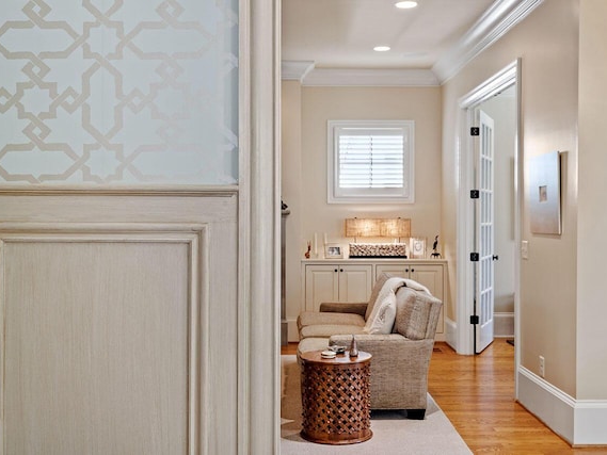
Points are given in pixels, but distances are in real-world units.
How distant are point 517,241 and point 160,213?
3.75 m

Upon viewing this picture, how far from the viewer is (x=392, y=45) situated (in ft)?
22.1

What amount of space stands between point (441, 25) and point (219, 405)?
15.8 ft

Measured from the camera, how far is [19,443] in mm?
1889

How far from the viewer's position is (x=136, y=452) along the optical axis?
1.89 metres

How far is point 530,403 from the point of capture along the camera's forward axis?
4.88m

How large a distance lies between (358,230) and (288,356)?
1.72m

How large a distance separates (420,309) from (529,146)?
4.46 ft

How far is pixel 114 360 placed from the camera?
188 cm

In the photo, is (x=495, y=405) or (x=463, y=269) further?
(x=463, y=269)

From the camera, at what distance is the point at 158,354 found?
1.88 m

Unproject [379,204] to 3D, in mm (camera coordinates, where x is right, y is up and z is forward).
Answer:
(824, 255, 8008)

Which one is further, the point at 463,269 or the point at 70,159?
the point at 463,269

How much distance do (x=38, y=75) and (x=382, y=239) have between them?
6.29 metres

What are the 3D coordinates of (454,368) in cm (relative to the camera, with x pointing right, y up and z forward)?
(132, -123, 641)

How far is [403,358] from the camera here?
15.3ft

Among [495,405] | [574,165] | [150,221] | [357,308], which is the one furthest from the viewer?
[357,308]

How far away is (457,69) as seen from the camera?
23.5ft

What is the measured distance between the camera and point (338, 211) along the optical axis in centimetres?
800

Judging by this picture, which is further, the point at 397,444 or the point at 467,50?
the point at 467,50

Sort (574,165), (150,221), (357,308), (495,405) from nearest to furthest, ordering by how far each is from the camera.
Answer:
1. (150,221)
2. (574,165)
3. (495,405)
4. (357,308)

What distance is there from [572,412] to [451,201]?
360cm

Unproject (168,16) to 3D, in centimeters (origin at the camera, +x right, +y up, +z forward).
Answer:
(-34, 54, 187)
